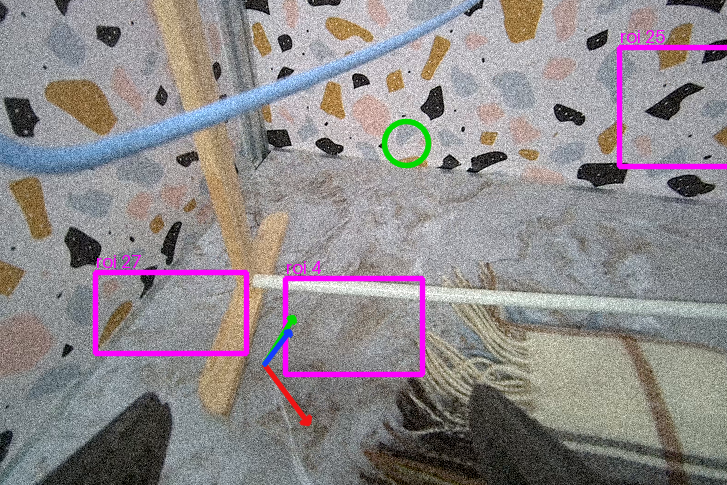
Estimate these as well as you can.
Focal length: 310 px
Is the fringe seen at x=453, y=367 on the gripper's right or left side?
Looks like right.
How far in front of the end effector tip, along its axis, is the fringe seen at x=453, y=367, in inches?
Roughly 4.5 inches.
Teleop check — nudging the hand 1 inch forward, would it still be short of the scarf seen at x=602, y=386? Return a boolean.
True
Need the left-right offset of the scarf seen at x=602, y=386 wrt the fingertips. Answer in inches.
Something like 7.4 inches right.
